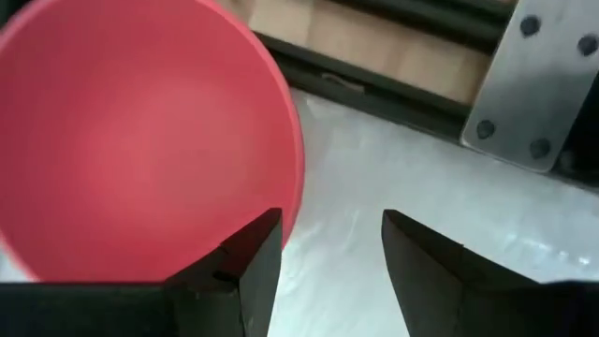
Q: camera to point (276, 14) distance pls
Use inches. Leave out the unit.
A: 7.2
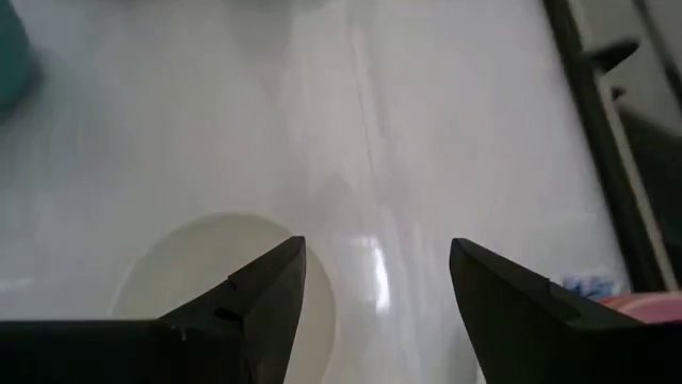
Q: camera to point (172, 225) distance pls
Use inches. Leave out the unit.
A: 12.4
